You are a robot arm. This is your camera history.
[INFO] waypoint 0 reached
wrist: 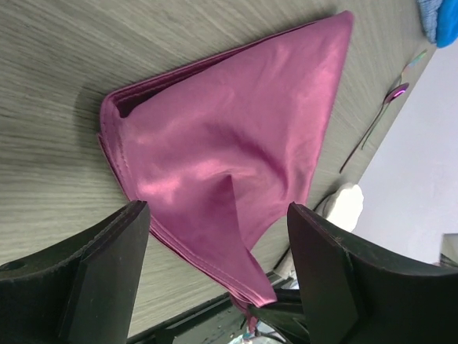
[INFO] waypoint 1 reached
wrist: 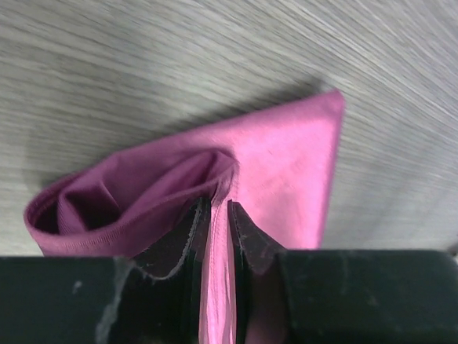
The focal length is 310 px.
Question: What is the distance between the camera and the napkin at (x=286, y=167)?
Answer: From the viewpoint of this photo, the napkin at (x=286, y=167) is 7.0 inches away.

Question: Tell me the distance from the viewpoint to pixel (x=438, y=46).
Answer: From where the picture was taken, pixel (x=438, y=46) is about 7.7 inches away.

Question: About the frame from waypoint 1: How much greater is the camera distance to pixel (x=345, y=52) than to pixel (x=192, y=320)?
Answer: The additional distance from the camera to pixel (x=345, y=52), beyond pixel (x=192, y=320), is 3.8 inches.

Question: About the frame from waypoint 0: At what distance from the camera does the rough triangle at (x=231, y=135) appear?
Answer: From the lens, the rough triangle at (x=231, y=135) is about 8.8 inches away.

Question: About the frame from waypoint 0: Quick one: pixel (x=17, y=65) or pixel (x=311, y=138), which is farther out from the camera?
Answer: Looking at pixel (x=311, y=138) and pixel (x=17, y=65), the one further back is pixel (x=311, y=138).

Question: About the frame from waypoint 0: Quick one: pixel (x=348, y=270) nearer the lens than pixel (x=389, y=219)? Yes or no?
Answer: yes

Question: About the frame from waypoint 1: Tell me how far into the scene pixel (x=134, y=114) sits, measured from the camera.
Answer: From the lens, pixel (x=134, y=114) is about 4.8 inches away.

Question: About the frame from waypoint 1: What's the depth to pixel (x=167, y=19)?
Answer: Along the camera's viewing axis, pixel (x=167, y=19) is 4.3 inches out.

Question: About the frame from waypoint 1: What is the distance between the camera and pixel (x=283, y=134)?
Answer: Measured from the camera, pixel (x=283, y=134) is 6.3 inches away.

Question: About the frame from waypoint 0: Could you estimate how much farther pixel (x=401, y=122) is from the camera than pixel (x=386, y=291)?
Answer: The range offset of pixel (x=401, y=122) beyond pixel (x=386, y=291) is 29.1 inches.

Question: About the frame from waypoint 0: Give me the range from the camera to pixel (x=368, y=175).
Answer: Pixel (x=368, y=175) is at a depth of 32.6 inches.

